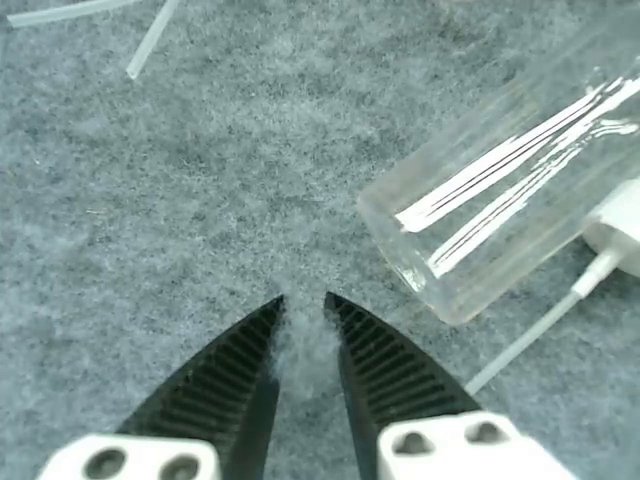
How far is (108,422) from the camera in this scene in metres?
0.13

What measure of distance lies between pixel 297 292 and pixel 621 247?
0.09 meters

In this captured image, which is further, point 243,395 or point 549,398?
point 549,398

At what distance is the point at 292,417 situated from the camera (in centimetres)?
13.2

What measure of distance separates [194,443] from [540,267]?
0.353ft

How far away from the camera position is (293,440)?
5.17 inches

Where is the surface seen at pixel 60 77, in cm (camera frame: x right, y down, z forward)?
(-8.3, -5.2, 14.5)

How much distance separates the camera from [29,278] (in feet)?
0.46

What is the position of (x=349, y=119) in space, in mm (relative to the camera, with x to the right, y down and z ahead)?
(9, -37, 140)

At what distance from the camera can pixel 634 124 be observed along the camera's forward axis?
13.7 centimetres

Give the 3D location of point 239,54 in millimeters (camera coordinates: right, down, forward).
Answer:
(-26, -58, 143)

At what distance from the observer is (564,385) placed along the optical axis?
130mm

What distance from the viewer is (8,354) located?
0.450ft

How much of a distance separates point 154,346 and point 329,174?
0.242ft

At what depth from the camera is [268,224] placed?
0.14 meters

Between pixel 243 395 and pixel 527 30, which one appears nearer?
pixel 243 395

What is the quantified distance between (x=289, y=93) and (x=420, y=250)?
63 mm

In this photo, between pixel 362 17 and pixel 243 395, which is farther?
pixel 362 17

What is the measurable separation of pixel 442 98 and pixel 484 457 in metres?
0.10

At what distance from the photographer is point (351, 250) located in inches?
5.35

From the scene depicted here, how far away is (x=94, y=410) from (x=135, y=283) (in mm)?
39
